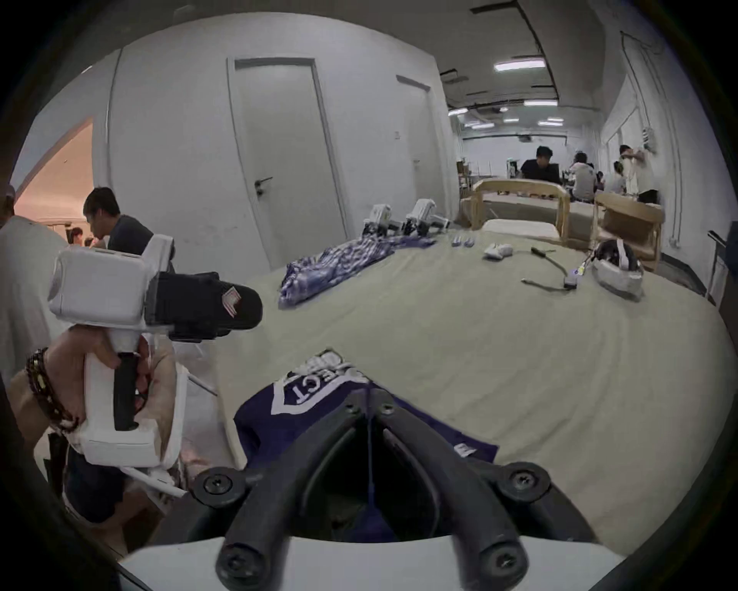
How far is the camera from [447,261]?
0.692 m

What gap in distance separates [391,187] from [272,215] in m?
1.427

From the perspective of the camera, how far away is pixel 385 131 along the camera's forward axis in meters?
2.099

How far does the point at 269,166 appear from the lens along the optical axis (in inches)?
59.87

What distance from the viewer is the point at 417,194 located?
276.4cm

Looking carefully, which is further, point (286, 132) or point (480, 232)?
point (286, 132)

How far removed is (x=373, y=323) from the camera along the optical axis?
18.06 inches

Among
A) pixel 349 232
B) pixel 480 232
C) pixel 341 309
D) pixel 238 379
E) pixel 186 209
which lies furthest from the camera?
pixel 349 232

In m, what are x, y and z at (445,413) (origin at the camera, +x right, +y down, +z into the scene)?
(0.101, 0.155, 0.252)

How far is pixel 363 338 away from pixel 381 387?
12.8 centimetres

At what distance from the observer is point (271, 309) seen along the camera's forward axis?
59.8cm

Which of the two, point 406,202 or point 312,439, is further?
point 406,202

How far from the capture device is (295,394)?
251 millimetres

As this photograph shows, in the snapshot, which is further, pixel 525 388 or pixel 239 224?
pixel 239 224

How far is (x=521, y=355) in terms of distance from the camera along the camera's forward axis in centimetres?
29.9

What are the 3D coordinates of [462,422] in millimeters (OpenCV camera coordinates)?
(120, 161, 233)

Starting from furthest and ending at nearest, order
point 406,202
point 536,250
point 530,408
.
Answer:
1. point 406,202
2. point 536,250
3. point 530,408

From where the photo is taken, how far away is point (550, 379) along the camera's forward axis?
241 millimetres

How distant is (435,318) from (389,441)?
1.280 ft

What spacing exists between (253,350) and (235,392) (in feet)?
0.394

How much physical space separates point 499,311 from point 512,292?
100 millimetres

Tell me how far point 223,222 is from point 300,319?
1.429 metres

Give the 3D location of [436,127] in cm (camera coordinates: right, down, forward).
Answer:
(106.4, -268.7, 270.0)
